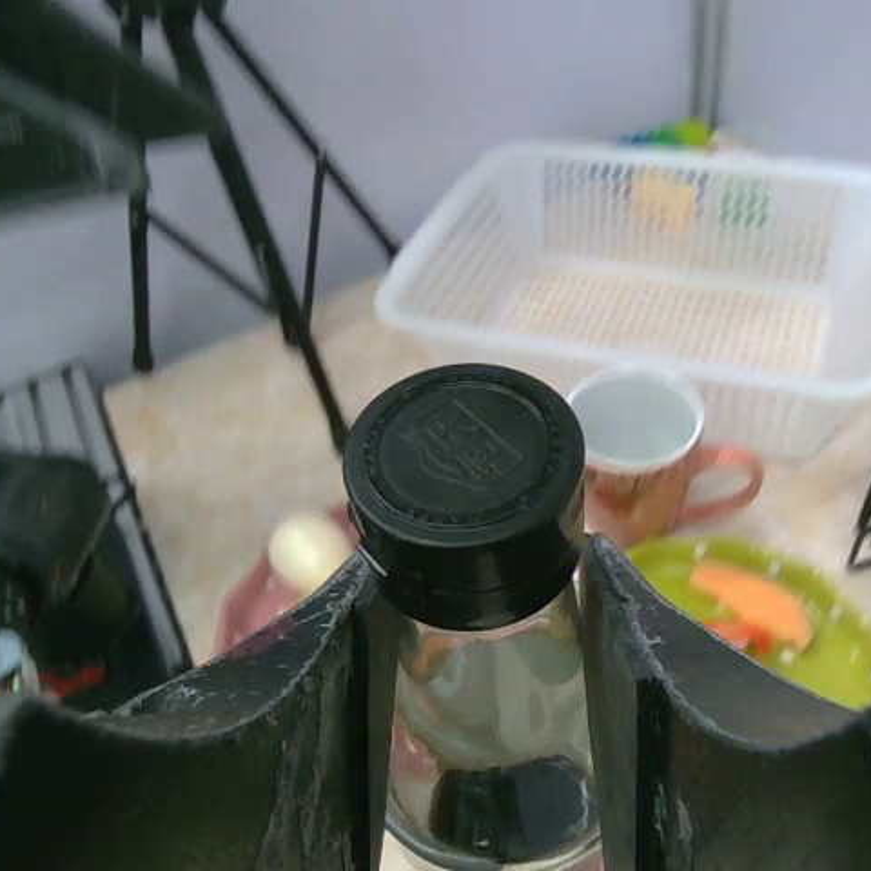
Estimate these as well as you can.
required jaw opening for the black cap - 1.1 in.
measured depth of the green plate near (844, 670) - 17.0 in.
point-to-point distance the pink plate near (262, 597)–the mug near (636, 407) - 10.5 in.
